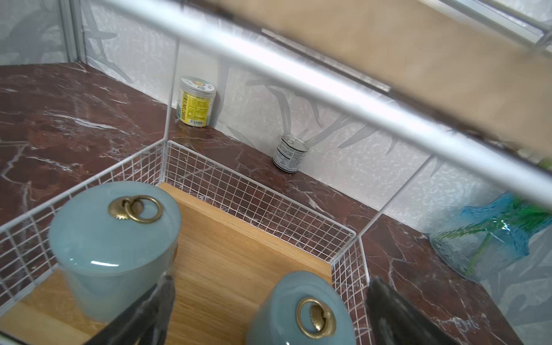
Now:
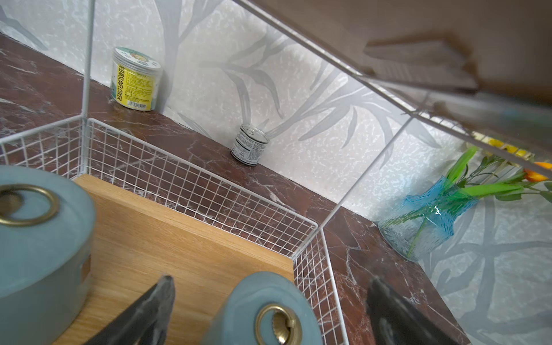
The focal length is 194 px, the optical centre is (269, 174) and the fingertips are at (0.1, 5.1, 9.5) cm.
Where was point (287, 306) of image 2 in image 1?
[323, 301]
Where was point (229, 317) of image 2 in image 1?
[273, 306]
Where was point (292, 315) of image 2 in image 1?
[327, 309]
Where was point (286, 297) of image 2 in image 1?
[322, 294]
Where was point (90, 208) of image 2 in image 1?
[177, 213]
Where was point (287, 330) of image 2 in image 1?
[323, 320]
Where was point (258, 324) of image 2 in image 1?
[299, 312]
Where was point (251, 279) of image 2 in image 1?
[292, 276]
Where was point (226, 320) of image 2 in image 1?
[271, 308]
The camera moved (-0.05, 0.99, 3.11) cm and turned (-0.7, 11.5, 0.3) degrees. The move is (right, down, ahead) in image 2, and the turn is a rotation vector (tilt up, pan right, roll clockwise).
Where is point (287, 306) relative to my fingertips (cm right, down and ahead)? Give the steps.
Match in image 1: (323, 301)
Lens distortion: small, but non-square pixels can throw off triangulation
Depth by eye: about 13.4 cm
Right of the camera: about 1.2 cm
Down from the camera: about 8.5 cm
Offset = (right, down, depth) - fingertips = (1.2, 8.5, 13.4) - (0.1, 5.1, 9.5) = (1.1, 3.4, 3.9) cm
Would the fingertips close on that exact spot? no
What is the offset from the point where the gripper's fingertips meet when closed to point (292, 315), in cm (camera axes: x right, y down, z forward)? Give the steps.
Match in image 1: (327, 309)
Lens distortion: small, but non-square pixels can throw off triangulation
Depth by eye: about 13.1 cm
Right of the camera: about 1.6 cm
Down from the camera: about 8.9 cm
Offset = (right, down, depth) - fingertips = (1.6, 8.9, 13.1) - (0.1, 5.1, 9.5) = (1.5, 3.8, 3.6) cm
Would the fingertips close on that exact spot? no
